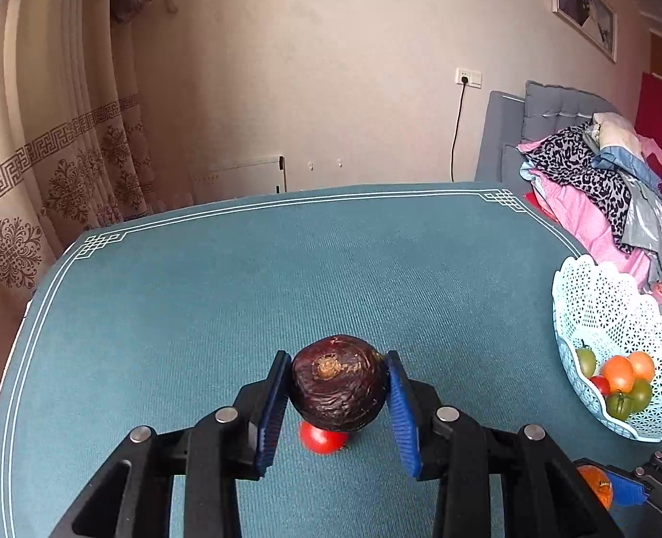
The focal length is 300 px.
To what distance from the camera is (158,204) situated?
115.8 centimetres

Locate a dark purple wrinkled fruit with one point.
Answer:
[338, 388]

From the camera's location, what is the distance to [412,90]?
1.202m

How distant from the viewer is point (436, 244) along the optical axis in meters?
0.336

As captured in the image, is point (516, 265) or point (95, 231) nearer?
point (516, 265)

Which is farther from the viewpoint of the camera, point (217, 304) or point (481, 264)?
point (481, 264)

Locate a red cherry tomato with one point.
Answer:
[321,440]

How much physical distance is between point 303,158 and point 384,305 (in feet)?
3.918

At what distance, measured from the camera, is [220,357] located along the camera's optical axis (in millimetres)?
213

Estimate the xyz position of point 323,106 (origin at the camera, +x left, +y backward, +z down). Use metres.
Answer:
(0.033, -1.172, -0.724)

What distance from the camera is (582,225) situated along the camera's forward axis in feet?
3.092

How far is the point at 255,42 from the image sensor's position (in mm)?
908

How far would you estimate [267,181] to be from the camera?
130.5 centimetres

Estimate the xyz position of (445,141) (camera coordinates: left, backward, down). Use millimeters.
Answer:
(-615, -1412, -703)

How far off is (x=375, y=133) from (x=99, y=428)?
145.1 cm

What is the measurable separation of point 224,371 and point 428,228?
289 millimetres

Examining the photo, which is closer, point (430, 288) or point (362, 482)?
point (362, 482)

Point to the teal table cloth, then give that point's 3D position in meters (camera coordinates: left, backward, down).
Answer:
(241, 282), at (0.086, -0.277, 0.013)

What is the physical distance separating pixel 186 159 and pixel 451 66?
4.435 ft

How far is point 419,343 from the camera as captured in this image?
0.761 ft
